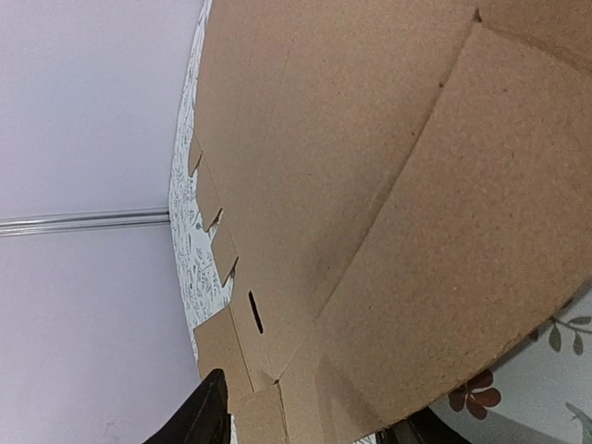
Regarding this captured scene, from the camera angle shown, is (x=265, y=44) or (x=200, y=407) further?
(x=265, y=44)

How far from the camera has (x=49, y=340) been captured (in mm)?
465

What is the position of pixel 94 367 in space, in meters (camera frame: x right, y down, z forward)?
(-0.395, 0.288, 0.482)

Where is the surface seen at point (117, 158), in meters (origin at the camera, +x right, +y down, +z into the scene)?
(-0.336, -0.114, 0.515)

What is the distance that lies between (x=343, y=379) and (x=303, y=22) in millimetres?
141

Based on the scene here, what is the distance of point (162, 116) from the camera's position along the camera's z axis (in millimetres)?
472

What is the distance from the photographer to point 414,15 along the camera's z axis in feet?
0.217

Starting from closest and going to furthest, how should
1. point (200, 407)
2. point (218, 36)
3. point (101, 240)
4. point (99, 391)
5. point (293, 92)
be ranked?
point (200, 407) → point (293, 92) → point (218, 36) → point (99, 391) → point (101, 240)

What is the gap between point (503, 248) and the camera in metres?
0.052

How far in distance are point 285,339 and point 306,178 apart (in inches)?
3.10

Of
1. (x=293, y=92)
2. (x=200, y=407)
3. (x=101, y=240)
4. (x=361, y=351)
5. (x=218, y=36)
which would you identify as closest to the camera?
(x=200, y=407)

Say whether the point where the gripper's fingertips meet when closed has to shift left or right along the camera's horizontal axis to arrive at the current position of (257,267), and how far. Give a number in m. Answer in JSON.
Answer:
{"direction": "left", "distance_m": 0.024}

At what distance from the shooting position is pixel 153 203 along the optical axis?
0.676 metres

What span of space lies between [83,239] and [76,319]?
0.620ft

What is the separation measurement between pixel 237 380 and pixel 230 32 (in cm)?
25.8

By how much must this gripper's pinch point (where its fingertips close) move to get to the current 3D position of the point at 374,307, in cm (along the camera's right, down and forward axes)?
(2.1, -2.7, -0.5)

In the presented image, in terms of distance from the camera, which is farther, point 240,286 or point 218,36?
point 218,36

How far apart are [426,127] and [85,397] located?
0.678 metres

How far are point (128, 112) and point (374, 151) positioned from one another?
485 mm

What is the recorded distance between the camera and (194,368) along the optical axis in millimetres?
560

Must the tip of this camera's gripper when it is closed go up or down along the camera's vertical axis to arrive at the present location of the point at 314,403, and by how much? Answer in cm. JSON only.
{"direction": "down", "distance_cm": 2.5}

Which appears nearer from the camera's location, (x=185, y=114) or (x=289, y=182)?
(x=289, y=182)

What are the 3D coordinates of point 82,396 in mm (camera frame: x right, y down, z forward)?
(-411, 337, 441)

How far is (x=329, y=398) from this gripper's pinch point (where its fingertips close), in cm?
2.3

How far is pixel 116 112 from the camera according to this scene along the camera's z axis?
1.407 ft

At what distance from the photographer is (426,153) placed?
69 millimetres

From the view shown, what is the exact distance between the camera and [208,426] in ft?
0.235
